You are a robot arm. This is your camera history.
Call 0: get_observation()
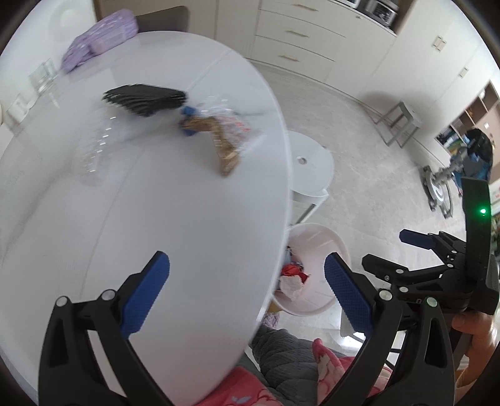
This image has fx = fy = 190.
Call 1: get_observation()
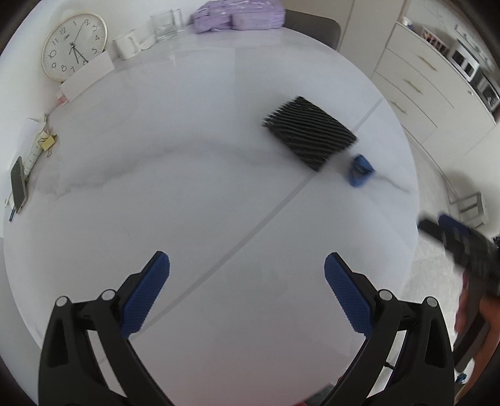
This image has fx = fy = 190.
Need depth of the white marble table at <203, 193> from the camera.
Estimated at 10.0 in.
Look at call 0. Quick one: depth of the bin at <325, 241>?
That's 21.2 in.
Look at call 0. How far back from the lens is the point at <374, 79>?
Roughly 49.9 in.
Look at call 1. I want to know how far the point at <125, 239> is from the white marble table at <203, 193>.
roughly 5.2 in
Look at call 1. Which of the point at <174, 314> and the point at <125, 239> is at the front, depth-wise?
The point at <174, 314> is closest.
